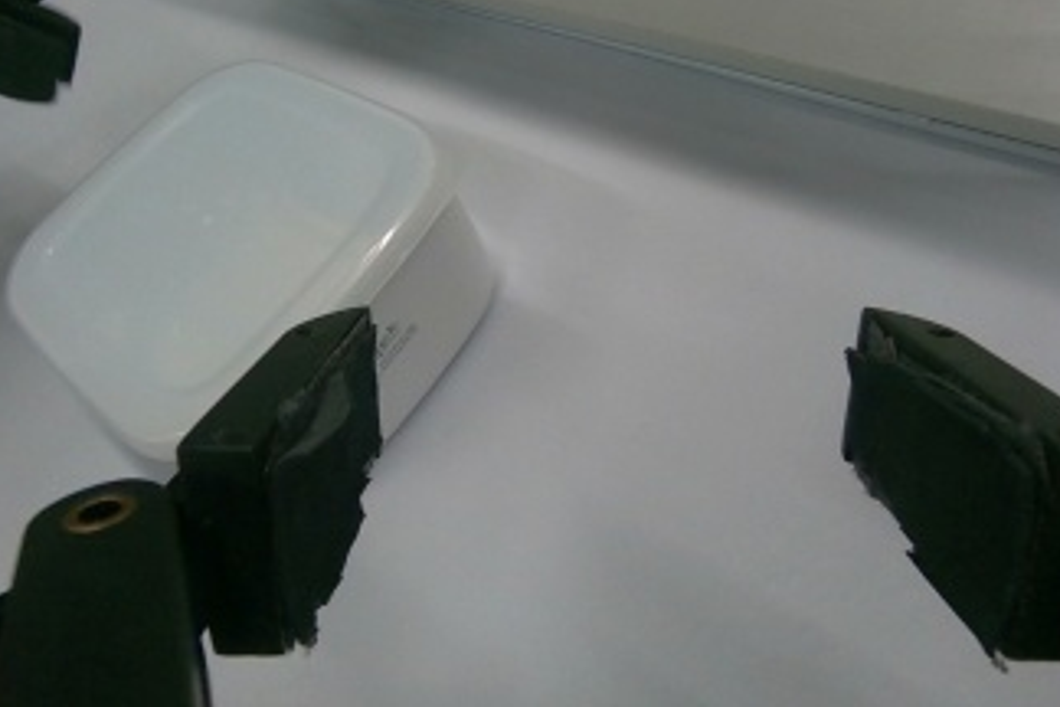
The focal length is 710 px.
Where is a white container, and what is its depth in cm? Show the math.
Position in the image: (269, 214)
Endpoints: (116, 430), (416, 129)
Size in pixels = sqrt((416 - 116)**2 + (430 - 129)**2) = 425 px
True size ~ 11.2 cm
Depth = focal length * true size / size in pixels = 710 * 11.2 / 425 = 18.7 cm
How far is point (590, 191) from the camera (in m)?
0.259
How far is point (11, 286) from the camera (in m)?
0.213
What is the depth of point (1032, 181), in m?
0.213
